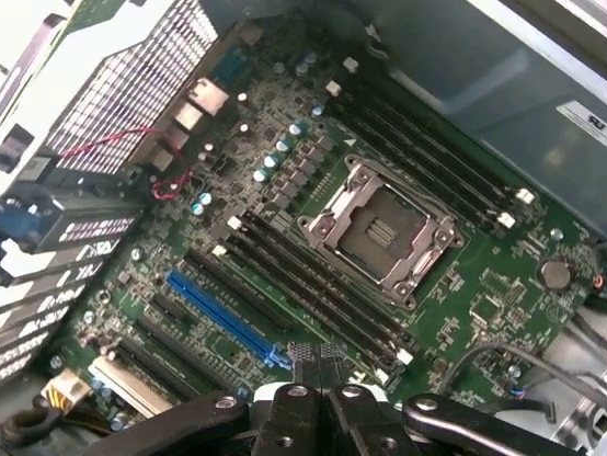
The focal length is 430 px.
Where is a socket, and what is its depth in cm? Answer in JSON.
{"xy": [380, 232], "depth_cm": 31.1}
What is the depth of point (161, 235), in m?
0.320
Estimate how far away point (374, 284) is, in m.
0.310
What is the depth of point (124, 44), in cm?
17.6
